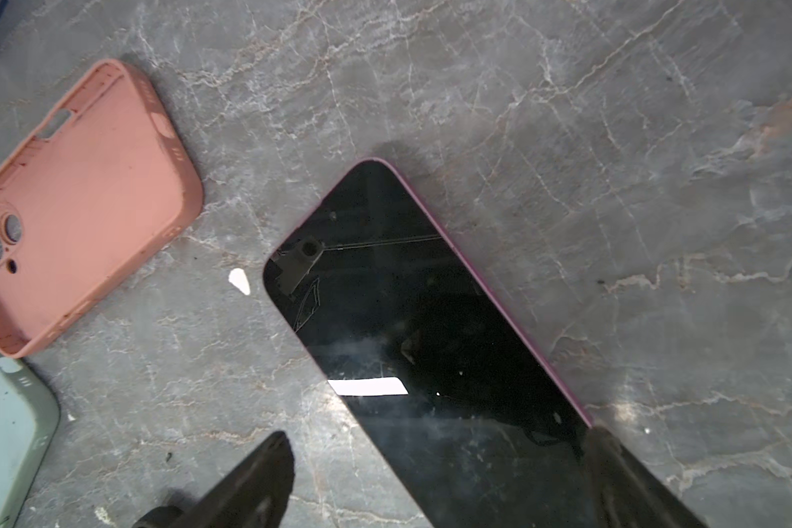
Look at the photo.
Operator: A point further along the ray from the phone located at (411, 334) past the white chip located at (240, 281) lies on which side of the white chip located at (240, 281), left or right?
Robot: left
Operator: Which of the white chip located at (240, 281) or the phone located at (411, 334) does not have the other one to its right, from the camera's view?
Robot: the phone
